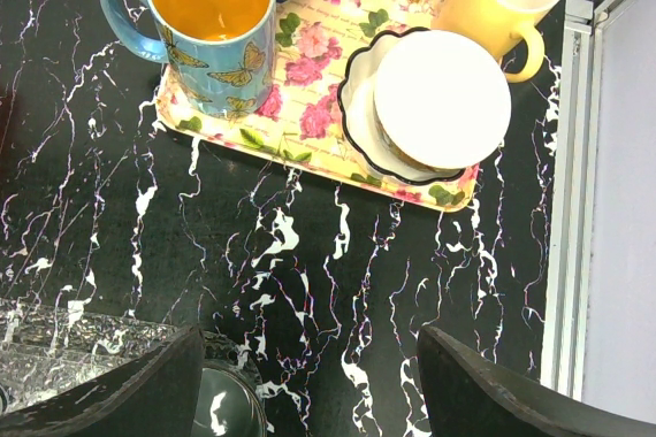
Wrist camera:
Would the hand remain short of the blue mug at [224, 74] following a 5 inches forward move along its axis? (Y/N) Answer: Y
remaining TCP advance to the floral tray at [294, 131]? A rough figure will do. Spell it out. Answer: Eleven inches
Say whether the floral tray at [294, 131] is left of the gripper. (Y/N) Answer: Y
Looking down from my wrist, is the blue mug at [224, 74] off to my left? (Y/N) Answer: Y
